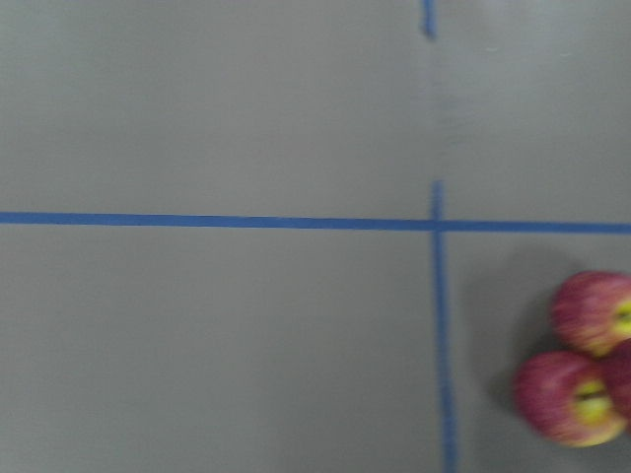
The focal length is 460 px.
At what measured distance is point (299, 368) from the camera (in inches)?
15.20

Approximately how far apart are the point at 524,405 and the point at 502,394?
29 millimetres

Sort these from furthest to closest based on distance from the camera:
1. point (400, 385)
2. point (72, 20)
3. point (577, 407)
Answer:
point (72, 20)
point (400, 385)
point (577, 407)

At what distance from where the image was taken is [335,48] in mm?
409

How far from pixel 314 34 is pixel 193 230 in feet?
0.672

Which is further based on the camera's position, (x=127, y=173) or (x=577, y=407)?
(x=127, y=173)

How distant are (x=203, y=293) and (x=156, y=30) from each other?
0.243m

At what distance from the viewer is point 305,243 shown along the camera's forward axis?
0.394m

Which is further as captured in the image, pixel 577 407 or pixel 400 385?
pixel 400 385

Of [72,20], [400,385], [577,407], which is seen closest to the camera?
[577,407]

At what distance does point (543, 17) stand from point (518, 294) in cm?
24.6

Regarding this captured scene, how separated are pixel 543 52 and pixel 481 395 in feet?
0.988

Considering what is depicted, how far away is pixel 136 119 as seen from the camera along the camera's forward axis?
41.0 centimetres

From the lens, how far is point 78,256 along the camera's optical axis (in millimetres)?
401

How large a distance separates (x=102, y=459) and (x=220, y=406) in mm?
110

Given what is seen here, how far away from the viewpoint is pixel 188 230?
0.399 m

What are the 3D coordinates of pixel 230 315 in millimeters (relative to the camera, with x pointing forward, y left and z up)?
(392, 73, -66)

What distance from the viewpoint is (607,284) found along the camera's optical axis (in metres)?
0.346

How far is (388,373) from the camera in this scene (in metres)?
0.383

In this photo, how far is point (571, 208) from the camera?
38.9 cm

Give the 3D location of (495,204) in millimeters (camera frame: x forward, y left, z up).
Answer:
(391, -154, 29)

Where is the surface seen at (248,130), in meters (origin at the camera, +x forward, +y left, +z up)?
(0.405, 0.059, 0.096)
